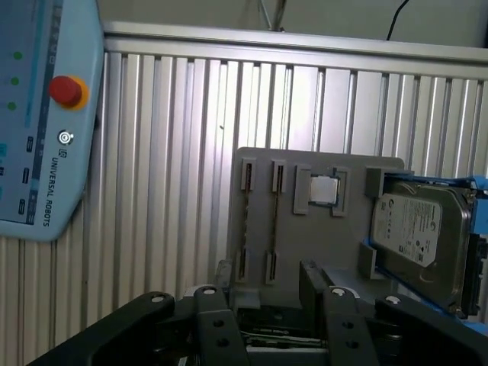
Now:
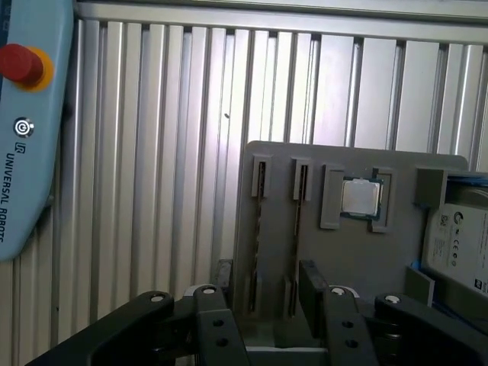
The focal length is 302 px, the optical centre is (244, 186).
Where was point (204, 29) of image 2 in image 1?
[204, 60]
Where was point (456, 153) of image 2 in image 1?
[396, 155]
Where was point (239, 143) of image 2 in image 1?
[231, 149]
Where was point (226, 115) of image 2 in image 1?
[221, 127]
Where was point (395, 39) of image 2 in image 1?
[349, 69]
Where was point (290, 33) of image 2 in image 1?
[269, 64]
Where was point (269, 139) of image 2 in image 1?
[254, 145]
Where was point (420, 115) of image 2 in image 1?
[369, 127]
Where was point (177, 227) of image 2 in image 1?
[183, 214]
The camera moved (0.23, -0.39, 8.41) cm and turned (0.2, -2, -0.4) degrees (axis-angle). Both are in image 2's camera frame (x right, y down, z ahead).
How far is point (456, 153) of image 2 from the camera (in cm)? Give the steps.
In image 1: (396, 155)
Lens distortion: small
Corrected for the turn = (396, 155) rotated by (-0.2, 2, 0.4) degrees = (410, 157)
Shift in x = 410 - 456 = -46 px
Pixels from centre = 410 - 244 = 166 px
Depth = (focal length · move right - pixels from centre · move ahead) / shift = (302 · 0.23 - 166 · 8.41) / (-46) = (69.46 - 1396.06) / (-46) = -1326.6 / (-46) = 28.8 cm
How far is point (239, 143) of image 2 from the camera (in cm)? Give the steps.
In image 1: (231, 149)
Lens distortion: small
Corrected for the turn = (231, 149) rotated by (-0.2, 2, 0.4) degrees = (242, 150)
Shift in y = 150 - 143 = 7 px, too small to triangulate
Estimated depth ≈ 28.6 cm
